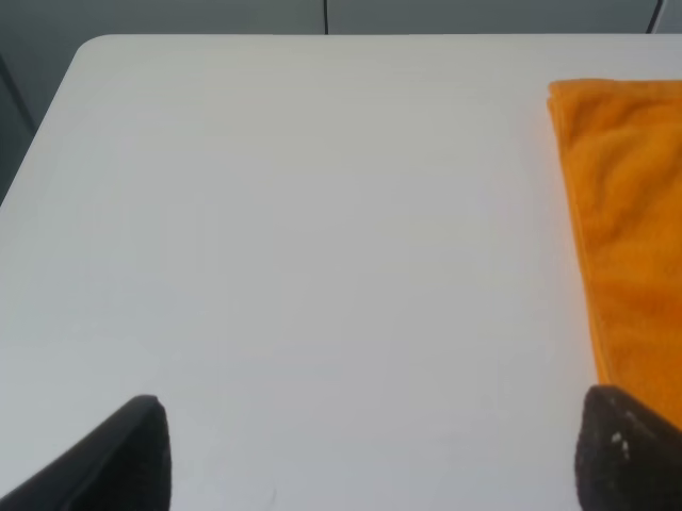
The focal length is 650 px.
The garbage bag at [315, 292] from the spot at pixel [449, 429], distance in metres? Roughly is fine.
Not in view.
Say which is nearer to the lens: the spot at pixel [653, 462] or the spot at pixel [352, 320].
spot at pixel [653, 462]
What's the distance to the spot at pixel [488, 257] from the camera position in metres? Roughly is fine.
0.48
